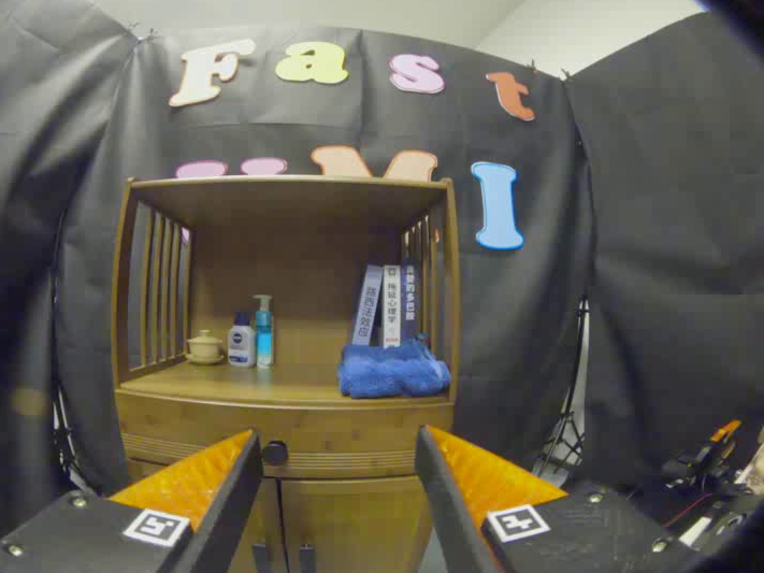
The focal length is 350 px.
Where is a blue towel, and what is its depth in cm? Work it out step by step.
Position in the image: (399, 370)
Endpoints: (338, 370), (447, 366)
Span in the image = sqrt((447 - 338)^2 + (370 - 366)^2) = 109 px
True span: about 17.1 cm
Depth = focal length * true span / span in the image = 350 * 17.1 / 109 = 54.9 cm
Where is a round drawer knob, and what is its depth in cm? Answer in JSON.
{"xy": [274, 450], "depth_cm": 45.2}
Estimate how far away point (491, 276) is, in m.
0.980
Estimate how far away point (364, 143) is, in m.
0.933
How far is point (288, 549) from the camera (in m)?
0.490
